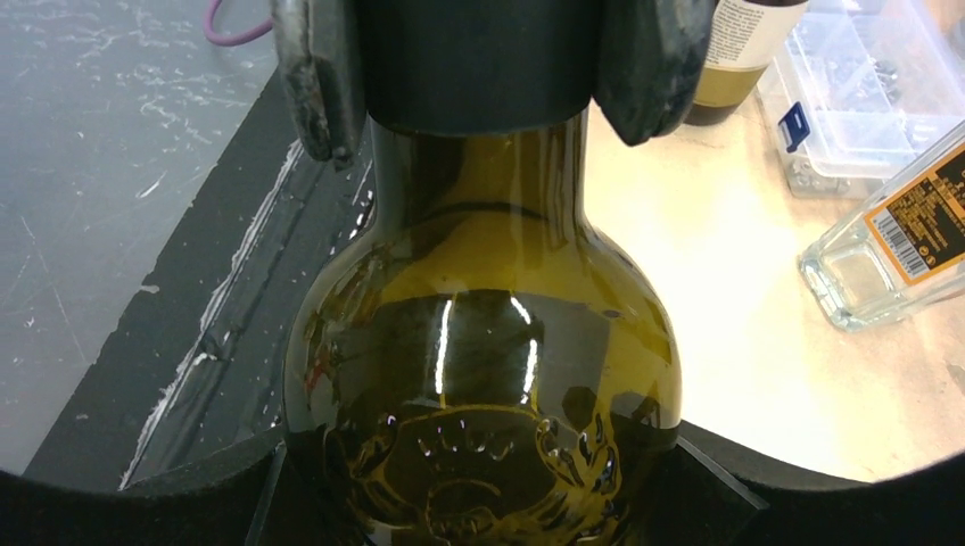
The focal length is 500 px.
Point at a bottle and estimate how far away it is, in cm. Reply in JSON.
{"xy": [484, 364], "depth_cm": 7.4}
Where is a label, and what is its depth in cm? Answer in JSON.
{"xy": [916, 222], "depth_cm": 24.8}
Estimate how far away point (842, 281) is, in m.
0.314
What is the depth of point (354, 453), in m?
0.079
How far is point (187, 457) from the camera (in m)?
0.260
